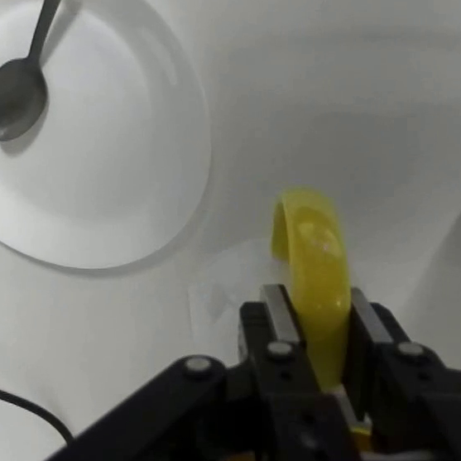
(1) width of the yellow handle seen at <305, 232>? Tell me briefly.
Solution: I'd say 17 millimeters.
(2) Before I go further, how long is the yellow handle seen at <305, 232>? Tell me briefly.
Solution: Somewhere around 60 millimeters.
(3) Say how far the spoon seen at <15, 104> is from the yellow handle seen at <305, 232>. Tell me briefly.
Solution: Estimated: 221 millimeters.
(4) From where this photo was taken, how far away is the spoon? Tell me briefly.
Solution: The camera is 319 millimeters from the spoon.
